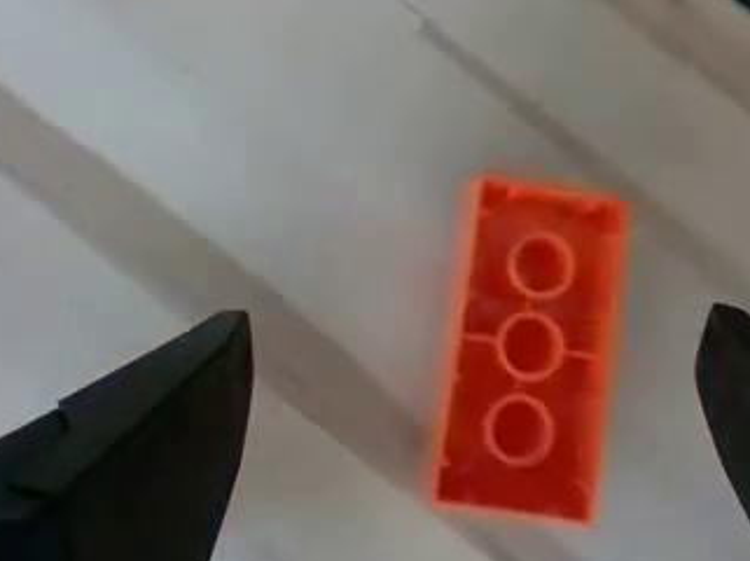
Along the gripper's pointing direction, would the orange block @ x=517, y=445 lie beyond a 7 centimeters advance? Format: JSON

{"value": false}

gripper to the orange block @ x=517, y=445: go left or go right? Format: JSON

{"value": "right"}

